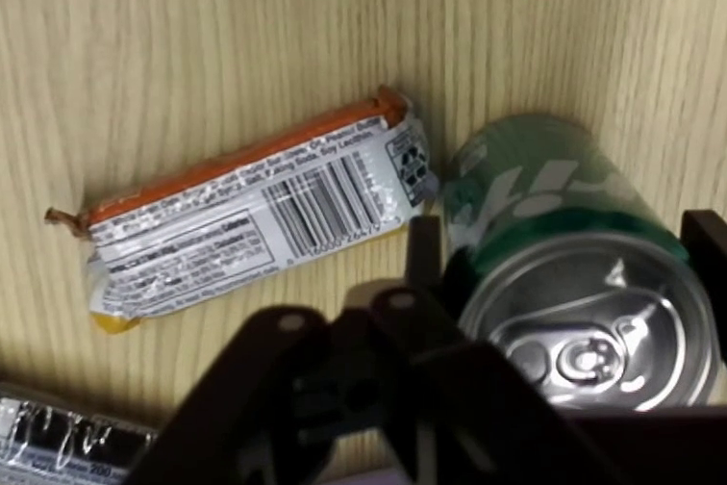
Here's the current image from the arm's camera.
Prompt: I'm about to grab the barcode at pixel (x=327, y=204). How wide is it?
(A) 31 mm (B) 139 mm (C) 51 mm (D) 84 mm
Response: A

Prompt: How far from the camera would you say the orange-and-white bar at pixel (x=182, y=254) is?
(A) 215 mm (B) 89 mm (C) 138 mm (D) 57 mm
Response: A

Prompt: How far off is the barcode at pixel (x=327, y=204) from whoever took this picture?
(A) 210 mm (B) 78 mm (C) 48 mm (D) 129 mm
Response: A

